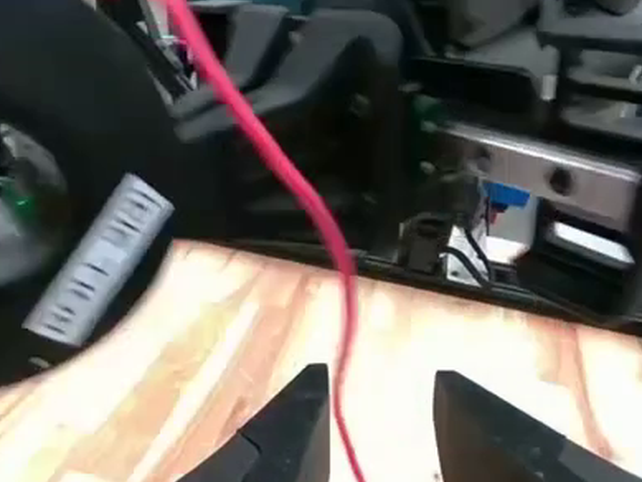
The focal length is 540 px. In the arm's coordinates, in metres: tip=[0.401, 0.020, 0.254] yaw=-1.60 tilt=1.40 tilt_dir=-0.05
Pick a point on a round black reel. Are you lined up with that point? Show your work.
Round black reel: at (32, 65)
Spot straight below the gripper: below the picture
Error right in the picture: about -0.058 m
Error up in the picture: about -0.010 m, after correcting for the viewing angle (in raw pixels, the point is above the landing spot)
Picture right, in the arm's axes = (cos(yaw), sin(yaw)) = (cos(-1.60), sin(-1.60)) = (-0.029, -1.000)
Picture up, in the arm's axes = (-sin(yaw), cos(yaw)) = (1.000, -0.029)
Move = error right * picture right + error up * picture up = -0.058 * (-0.029, -1.000) + (-0.010) * (1.000, -0.029) = (-0.008, 0.058) m
New position = tip + move = (0.401, 0.020) + (-0.008, 0.058) = (0.393, 0.078) m
Distance to move = sqrt((-0.008)^2 + 0.058^2) = 0.059 m
Lined up (within 0.02 m)? 0.059 >= 0.02, so no
